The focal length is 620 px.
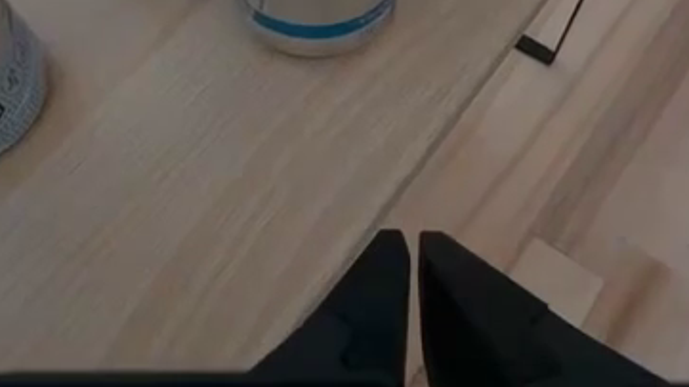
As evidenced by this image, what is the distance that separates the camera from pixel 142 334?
0.546ft

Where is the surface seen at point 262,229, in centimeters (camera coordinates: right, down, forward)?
(-2.3, 1.0, 17.6)

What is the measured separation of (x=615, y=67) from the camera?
0.364 meters

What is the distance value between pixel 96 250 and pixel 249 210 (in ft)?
0.142

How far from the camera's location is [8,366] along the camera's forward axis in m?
0.164

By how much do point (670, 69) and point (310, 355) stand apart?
371 millimetres

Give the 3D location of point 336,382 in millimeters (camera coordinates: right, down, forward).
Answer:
(0, 11, 36)

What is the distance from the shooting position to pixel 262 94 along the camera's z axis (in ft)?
0.633

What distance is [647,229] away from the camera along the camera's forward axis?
0.325m

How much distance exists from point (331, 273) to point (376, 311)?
0.322 ft

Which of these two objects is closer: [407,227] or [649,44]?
[407,227]

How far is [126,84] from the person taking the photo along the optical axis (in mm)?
195

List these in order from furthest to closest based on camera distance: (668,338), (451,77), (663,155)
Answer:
(663,155) → (668,338) → (451,77)

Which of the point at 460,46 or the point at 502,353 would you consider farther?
the point at 460,46

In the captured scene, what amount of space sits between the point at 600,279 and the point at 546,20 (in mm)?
166

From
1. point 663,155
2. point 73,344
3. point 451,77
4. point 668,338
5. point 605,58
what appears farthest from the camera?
point 605,58

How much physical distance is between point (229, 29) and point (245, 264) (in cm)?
8.0

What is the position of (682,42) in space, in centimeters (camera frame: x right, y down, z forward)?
(21.0, -9.3, 36.9)

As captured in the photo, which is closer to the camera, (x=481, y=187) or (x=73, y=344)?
(x=73, y=344)

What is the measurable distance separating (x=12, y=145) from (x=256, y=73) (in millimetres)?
75

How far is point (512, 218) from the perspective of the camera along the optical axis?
1.083 ft

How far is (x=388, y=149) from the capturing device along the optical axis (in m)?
0.185

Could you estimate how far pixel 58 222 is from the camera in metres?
0.178
